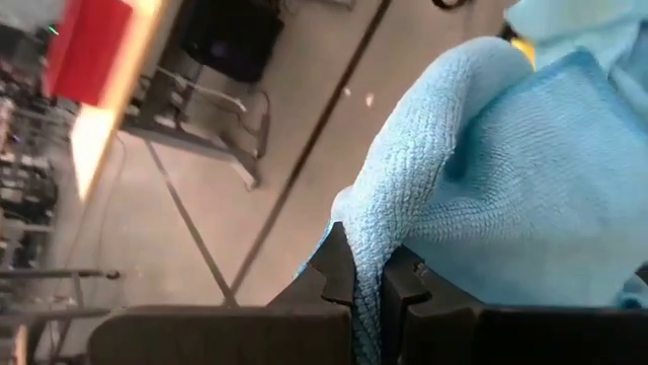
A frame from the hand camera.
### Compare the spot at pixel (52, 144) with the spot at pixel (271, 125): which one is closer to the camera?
the spot at pixel (271, 125)

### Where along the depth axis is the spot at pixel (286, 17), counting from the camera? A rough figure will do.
2.2 metres

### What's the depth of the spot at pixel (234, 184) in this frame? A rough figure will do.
2.3 metres

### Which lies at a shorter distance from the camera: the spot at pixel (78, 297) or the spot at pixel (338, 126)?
the spot at pixel (338, 126)

